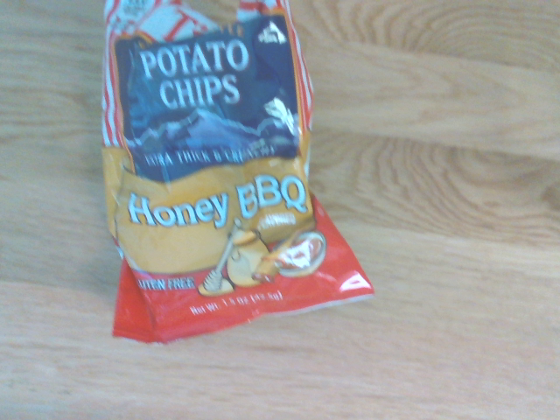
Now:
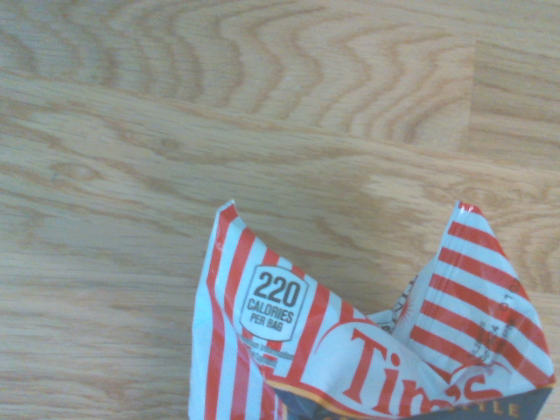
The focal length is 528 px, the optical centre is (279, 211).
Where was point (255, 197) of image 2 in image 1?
out of view
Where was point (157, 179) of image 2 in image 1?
out of view
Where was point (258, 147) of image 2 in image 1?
out of view
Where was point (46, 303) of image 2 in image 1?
[22, 25]
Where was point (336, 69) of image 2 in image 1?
out of view
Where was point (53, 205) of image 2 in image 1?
out of view
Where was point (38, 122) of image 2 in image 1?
out of view
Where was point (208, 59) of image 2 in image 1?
out of view
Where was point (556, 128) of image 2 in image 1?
out of view
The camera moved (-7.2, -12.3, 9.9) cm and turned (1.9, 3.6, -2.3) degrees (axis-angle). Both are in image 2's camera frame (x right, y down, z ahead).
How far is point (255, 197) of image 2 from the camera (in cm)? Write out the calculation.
Match in image 1: out of view, so can't triangulate
Estimated depth ~ 19.0 cm
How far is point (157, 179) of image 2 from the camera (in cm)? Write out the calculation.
Match in image 1: out of view, so can't triangulate
Estimated depth ~ 18.5 cm
